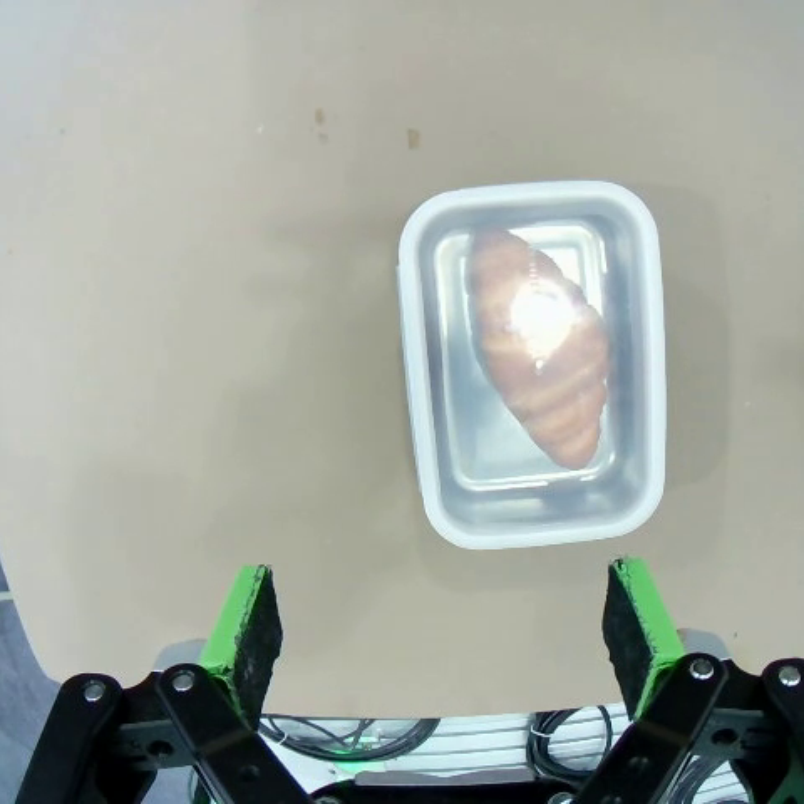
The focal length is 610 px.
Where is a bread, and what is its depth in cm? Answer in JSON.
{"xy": [543, 342], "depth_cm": 31.5}
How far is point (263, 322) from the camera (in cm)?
36.8
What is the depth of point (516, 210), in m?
0.311
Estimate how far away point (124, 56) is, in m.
0.330
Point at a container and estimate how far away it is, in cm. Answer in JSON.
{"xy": [494, 493], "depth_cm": 38.6}
